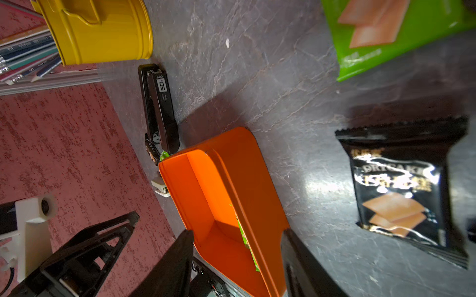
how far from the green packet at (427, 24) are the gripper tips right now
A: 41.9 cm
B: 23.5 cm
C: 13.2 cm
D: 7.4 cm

C: 13.2 cm

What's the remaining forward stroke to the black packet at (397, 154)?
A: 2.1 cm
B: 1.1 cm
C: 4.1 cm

A: 2.1 cm

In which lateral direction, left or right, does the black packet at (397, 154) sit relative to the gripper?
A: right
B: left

A: right

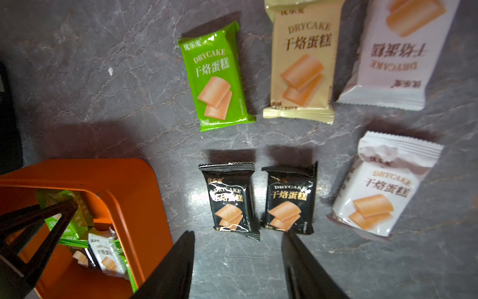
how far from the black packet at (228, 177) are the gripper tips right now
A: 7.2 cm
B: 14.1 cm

A: 7.2 cm

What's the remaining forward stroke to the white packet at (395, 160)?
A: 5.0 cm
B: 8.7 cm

A: 5.0 cm

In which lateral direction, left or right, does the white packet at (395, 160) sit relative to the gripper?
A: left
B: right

B: right

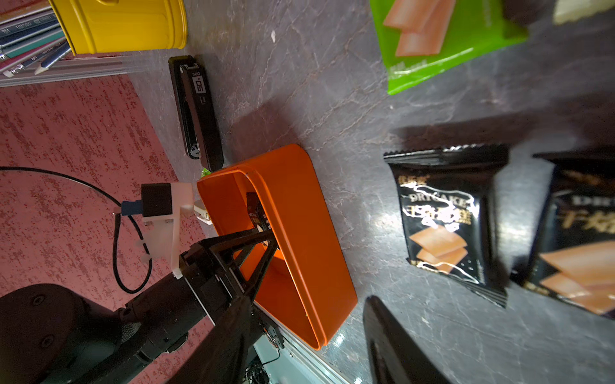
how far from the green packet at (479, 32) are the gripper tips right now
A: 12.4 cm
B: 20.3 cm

A: 12.4 cm

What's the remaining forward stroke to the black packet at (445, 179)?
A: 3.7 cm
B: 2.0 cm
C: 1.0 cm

A: 3.7 cm

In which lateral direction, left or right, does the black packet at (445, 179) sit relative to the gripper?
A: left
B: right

B: right

